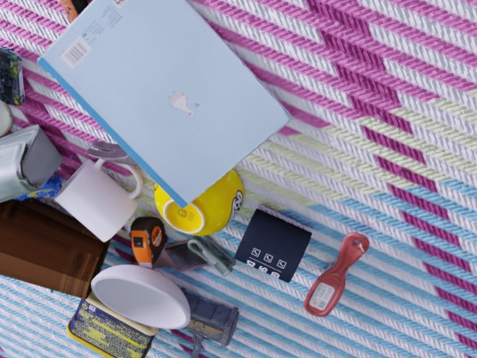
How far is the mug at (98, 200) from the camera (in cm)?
111.7
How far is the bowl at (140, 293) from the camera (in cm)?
116.2
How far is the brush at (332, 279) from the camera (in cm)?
105.9
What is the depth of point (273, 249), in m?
1.027
